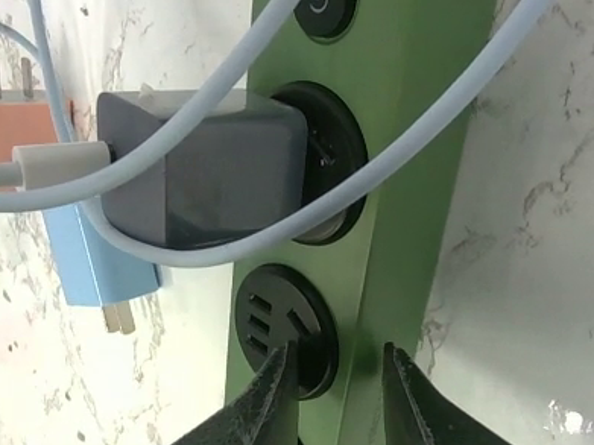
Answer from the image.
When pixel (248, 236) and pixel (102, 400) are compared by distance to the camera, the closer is pixel (248, 236).
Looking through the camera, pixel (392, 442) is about 12 centimetres away.
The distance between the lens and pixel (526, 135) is 13 centimetres.
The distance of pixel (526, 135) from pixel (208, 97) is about 7 centimetres.
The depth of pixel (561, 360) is 13 centimetres.
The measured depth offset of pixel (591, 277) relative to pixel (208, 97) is 2 centimetres.
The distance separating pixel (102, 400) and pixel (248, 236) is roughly 23 centimetres.
